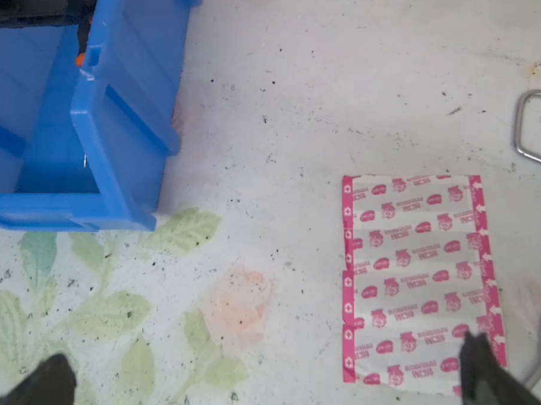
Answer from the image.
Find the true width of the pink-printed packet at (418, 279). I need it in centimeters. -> ~9 cm
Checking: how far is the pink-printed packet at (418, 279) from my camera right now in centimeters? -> ~24 cm
